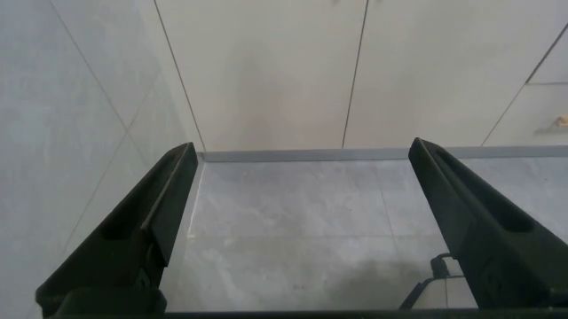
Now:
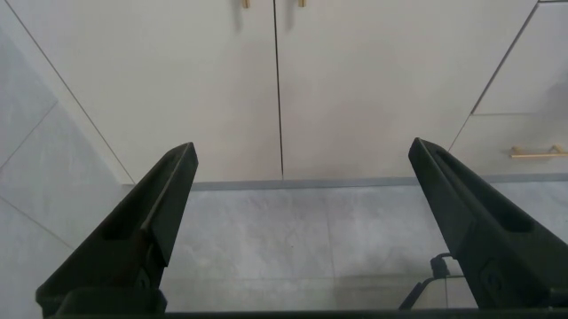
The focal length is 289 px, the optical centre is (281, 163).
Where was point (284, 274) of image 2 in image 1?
[350, 232]
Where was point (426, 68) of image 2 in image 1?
[495, 39]
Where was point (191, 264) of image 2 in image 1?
[264, 224]
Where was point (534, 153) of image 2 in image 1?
out of view
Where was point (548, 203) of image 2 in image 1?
out of view
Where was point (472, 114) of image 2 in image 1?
[527, 83]
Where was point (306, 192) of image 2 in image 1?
[360, 164]
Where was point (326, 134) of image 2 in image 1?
[395, 102]
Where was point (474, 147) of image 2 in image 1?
[524, 116]
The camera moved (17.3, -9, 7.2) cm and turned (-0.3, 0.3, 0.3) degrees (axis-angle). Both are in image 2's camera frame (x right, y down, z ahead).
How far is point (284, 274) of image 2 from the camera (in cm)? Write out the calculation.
Same point in image 1: (350, 232)
Lens distortion: small
Without the rotation = (350, 232) rotated by (0.3, -0.3, -0.3) degrees = (349, 230)
Parallax in x = 349 - 284 = 65 px
Pixels from centre = 349 - 281 = 68 px
Depth = (focal length · move right - pixels from centre · move ahead) / parallax = (289 · 17.3 - 68 · 7.2) / 65 = (4999.7 - 489.6) / 65 = 4510.1 / 65 = 69.4 cm
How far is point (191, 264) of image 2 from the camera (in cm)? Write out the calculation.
Same point in image 1: (264, 224)
Lens distortion: small
Without the rotation = (264, 224) rotated by (0.3, -0.3, -0.3) degrees = (263, 223)
Parallax in x = 263 - 191 = 72 px
Pixels from centre = 263 - 281 = -18 px
Depth = (focal length · move right - pixels from centre · move ahead) / parallax = (289 · 17.3 - (-18) · 7.2) / 72 = (4999.7 - (-129.6)) / 72 = 5129.3 / 72 = 71.2 cm
